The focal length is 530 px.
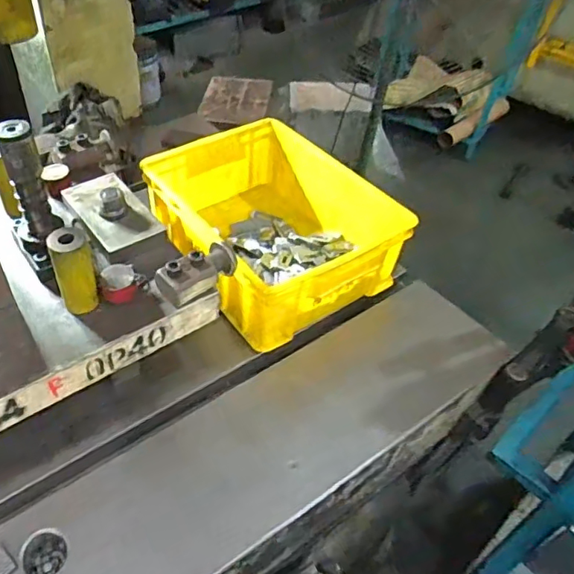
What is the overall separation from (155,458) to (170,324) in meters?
0.162

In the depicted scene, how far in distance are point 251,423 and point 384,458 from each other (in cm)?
16.2

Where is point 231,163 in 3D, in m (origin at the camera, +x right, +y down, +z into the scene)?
(-0.097, -0.214, 0.916)

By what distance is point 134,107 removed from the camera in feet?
3.419

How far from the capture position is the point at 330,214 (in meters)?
0.884

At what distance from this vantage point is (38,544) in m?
0.555

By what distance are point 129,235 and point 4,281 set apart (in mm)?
156

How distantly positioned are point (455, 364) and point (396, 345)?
8.1 cm

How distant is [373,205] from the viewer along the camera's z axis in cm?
78.6

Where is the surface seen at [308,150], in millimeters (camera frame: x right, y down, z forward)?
(30, -214, 849)

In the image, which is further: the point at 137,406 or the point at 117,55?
the point at 117,55

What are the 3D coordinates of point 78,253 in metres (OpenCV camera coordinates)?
(-0.221, -0.036, 0.539)

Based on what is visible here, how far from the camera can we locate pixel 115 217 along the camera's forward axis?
65.5 cm

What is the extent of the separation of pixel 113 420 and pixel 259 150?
533 mm

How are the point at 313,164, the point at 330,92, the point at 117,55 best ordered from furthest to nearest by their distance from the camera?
1. the point at 330,92
2. the point at 117,55
3. the point at 313,164

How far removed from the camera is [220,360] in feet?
2.322

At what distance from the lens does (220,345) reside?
72.2 centimetres

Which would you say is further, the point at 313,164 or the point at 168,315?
the point at 313,164

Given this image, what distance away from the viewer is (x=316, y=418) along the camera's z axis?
703mm

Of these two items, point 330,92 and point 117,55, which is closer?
point 117,55

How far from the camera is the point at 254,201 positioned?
1.026 meters

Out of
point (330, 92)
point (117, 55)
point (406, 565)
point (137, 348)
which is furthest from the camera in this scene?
point (330, 92)

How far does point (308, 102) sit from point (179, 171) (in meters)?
1.493
